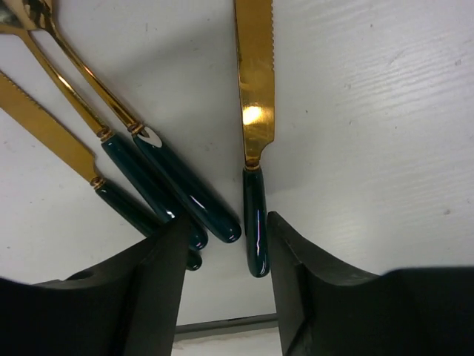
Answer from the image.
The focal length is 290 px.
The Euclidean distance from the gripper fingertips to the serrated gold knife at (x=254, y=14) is 3.6 in.
